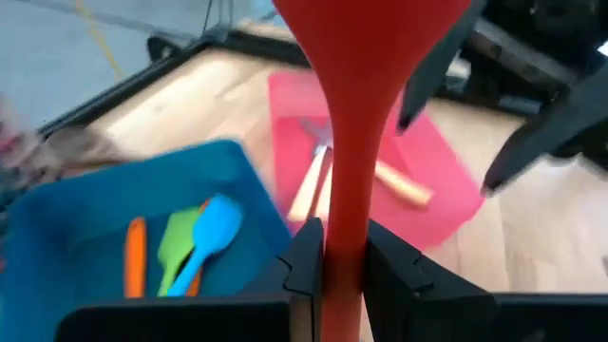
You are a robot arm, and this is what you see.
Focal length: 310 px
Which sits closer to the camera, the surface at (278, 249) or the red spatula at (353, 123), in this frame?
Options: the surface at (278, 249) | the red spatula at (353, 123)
the red spatula at (353, 123)

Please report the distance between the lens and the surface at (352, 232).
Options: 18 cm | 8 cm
8 cm

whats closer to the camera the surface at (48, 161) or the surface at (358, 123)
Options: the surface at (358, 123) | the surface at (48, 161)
the surface at (358, 123)

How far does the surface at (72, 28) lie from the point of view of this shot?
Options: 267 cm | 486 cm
267 cm

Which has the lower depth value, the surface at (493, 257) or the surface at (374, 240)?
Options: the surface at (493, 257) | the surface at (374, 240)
the surface at (374, 240)

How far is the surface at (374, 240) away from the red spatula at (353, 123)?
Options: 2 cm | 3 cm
3 cm

